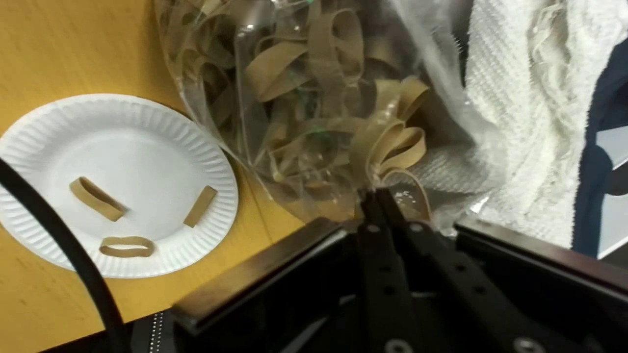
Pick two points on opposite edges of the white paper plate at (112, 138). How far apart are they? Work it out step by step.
Physical size ≈ 21.6 cm
Opposite edges: (64, 99), (201, 257)
Size in the image = √((201 − 64)² + (257 − 99)²) = 209 px
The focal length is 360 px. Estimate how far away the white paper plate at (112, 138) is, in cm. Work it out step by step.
Depth = focal length × physical size ÷ size in the image = 360 × 21.6 ÷ 209 = 37.2 cm
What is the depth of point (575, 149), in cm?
26.7
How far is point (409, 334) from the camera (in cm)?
7.1
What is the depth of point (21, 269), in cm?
39.9
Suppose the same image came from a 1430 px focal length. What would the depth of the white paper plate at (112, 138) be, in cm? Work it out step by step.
Depth = focal length × physical size ÷ size in the image = 1430 × 21.6 ÷ 209 = 147.8 cm
